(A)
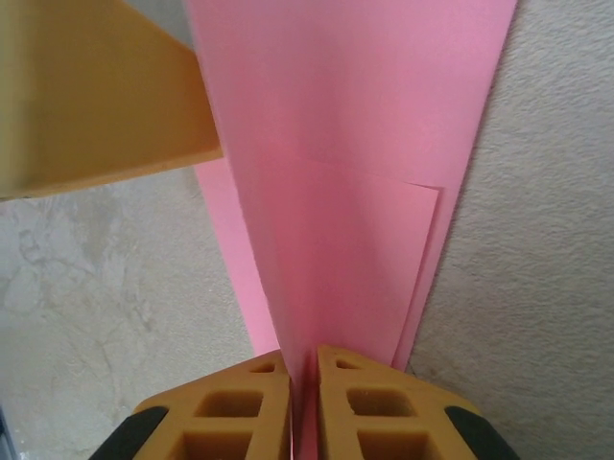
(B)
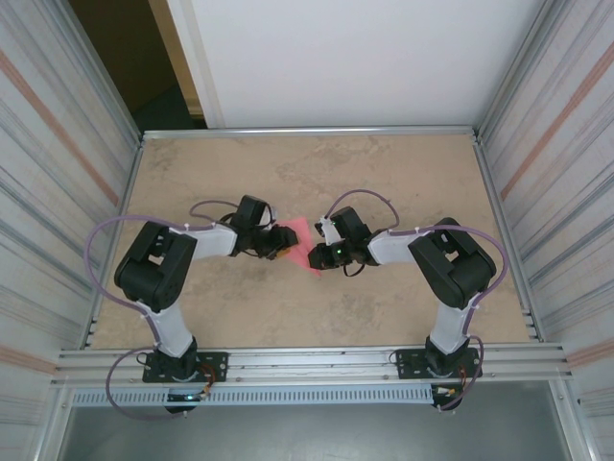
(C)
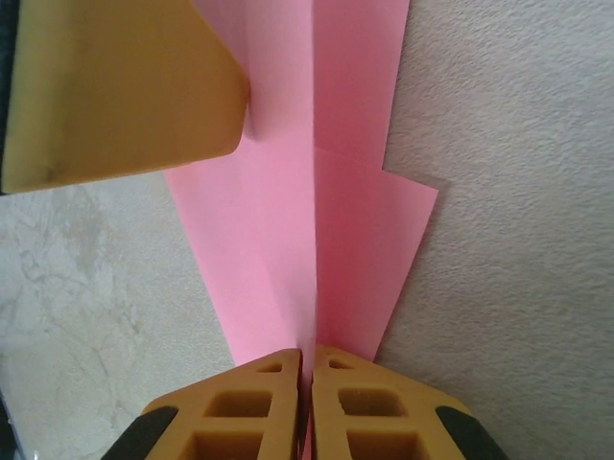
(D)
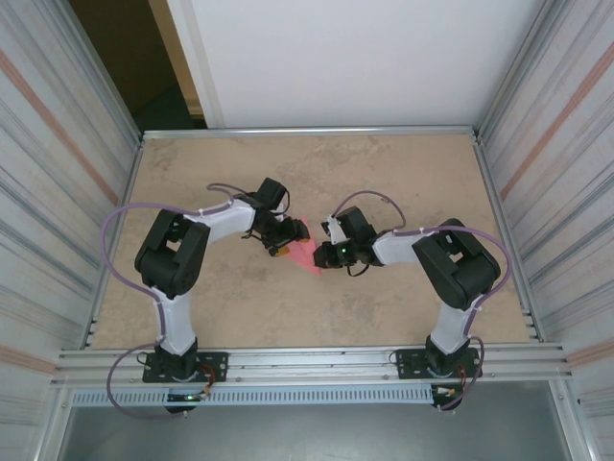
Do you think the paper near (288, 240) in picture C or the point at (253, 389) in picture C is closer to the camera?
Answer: The point at (253, 389) in picture C.
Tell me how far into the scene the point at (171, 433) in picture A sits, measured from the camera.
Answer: 2.3 in.
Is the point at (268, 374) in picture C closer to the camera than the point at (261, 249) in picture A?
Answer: Yes.
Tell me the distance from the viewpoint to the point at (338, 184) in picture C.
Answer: 3.4 in.
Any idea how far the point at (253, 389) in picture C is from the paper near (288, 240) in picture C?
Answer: 1.5 in.
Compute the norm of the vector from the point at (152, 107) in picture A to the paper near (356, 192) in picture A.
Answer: 1.8 in.
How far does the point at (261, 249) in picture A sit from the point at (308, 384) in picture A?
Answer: 1.6 in.
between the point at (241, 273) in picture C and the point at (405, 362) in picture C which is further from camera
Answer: The point at (241, 273) in picture C.
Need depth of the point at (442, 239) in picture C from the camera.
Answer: 3.0 in.
